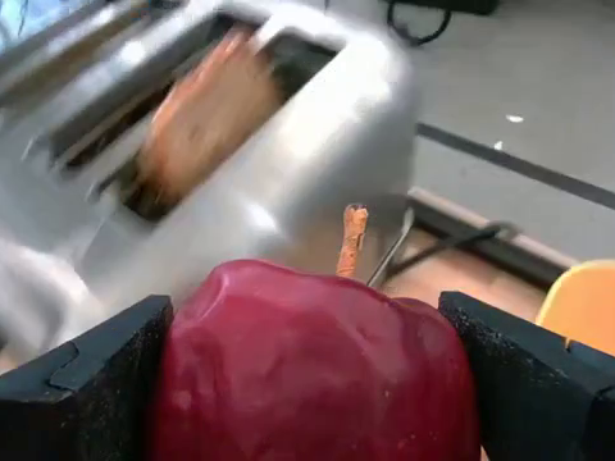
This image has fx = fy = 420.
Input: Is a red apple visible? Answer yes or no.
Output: Yes.
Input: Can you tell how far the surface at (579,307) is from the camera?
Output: 26.9 centimetres.
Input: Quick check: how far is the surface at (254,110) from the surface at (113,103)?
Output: 7.0 centimetres.
